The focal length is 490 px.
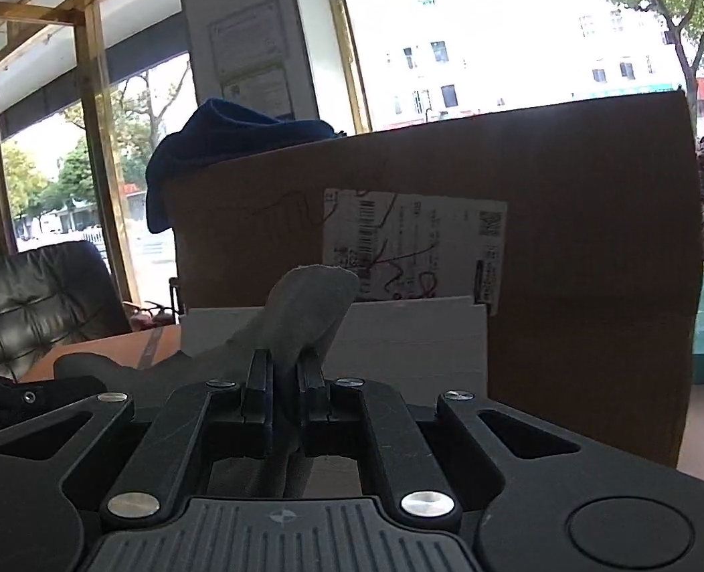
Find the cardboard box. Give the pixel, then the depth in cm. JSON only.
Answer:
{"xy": [562, 262], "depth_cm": 29.5}

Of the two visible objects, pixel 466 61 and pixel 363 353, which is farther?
pixel 466 61

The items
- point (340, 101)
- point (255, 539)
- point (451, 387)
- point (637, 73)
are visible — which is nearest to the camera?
point (255, 539)

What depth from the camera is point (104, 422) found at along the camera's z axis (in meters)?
0.076

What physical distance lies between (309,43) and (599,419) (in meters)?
1.602

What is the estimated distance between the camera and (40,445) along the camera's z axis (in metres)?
0.070

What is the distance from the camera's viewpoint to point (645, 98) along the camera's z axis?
0.825ft

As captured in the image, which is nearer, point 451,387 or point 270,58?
point 451,387

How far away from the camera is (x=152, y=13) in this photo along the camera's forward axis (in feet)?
9.357

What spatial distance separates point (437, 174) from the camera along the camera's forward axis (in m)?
0.310

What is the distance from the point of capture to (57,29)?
2461 mm

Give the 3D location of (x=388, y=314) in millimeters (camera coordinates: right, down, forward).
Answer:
(20, 15, 276)

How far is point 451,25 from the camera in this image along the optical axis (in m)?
3.154

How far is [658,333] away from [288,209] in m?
0.273

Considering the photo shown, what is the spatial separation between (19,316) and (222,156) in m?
1.807

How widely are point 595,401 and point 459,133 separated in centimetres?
20.1

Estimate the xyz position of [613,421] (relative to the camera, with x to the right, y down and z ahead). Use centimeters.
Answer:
(18.5, 9.7, 30.8)

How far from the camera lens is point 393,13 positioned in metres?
3.226
